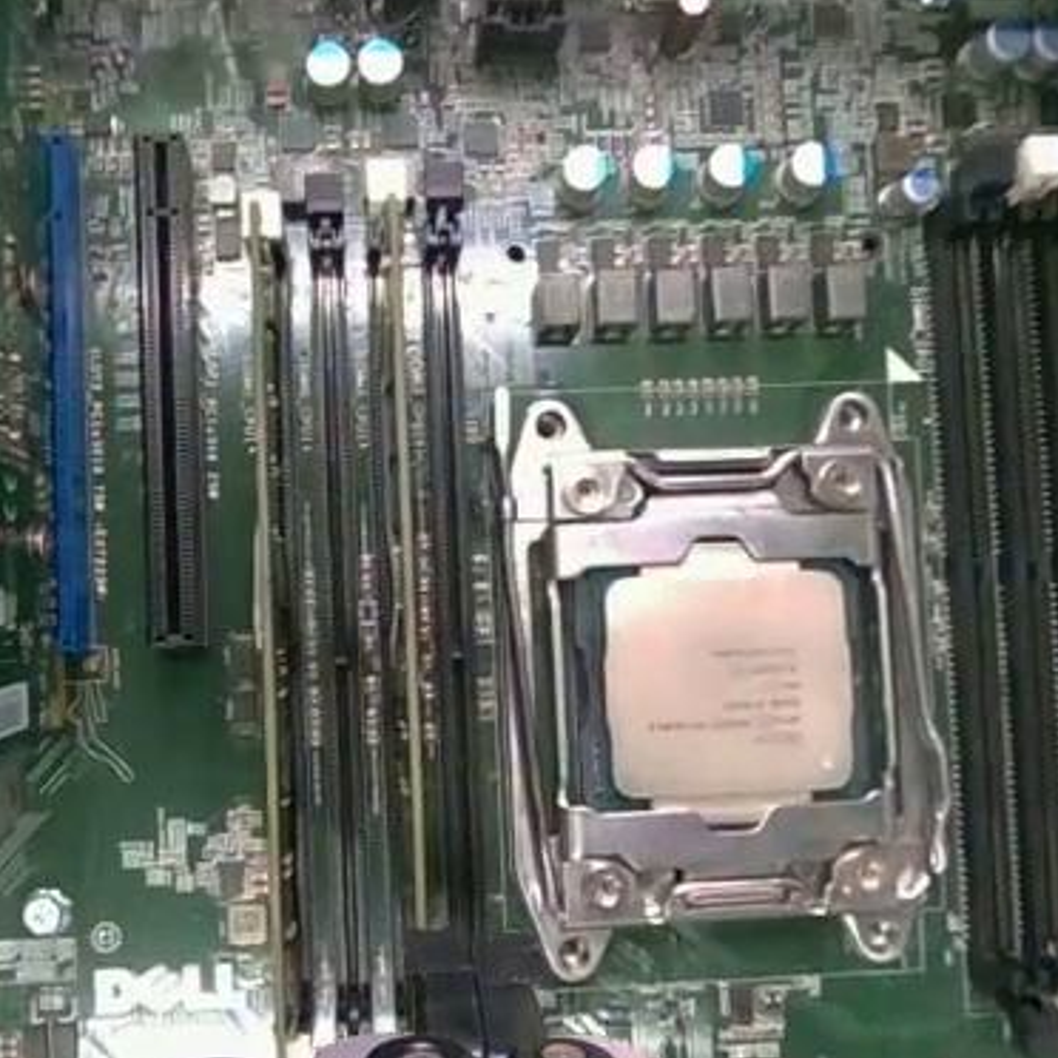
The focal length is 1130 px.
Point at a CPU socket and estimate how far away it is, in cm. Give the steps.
Position in the image: (732, 681)
Endpoints: (501, 690), (927, 663)
Apparent span = √((927 - 501)² + (690 - 663)²) = 427 px
Actual span ≈ 7.6 cm
Distance = focal length × actual span / apparent span = 1130 × 7.6 / 427 = 20.1 cm
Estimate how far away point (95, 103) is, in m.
0.205
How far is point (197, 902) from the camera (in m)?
0.198
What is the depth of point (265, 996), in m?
0.198
